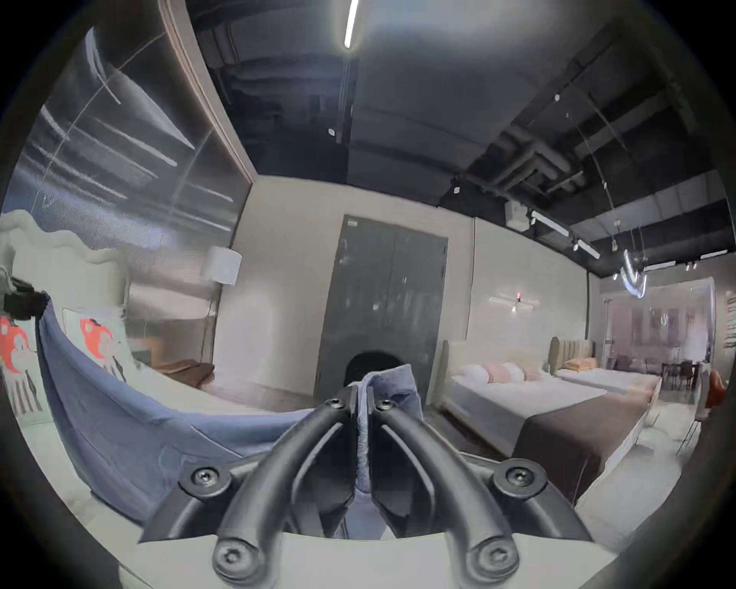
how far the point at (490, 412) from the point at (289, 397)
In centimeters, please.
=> Roughly 209.9 centimeters in a straight line.
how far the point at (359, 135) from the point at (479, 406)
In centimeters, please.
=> Roughly 288.0 centimeters in a straight line.
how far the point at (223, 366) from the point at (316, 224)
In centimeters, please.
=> Roughly 215.0 centimeters in a straight line.
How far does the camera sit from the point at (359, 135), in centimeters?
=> About 179.7 centimeters.
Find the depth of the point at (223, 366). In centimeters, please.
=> 223.6 centimeters from the camera.
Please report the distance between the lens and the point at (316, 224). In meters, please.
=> Somewhere near 2.611 meters.
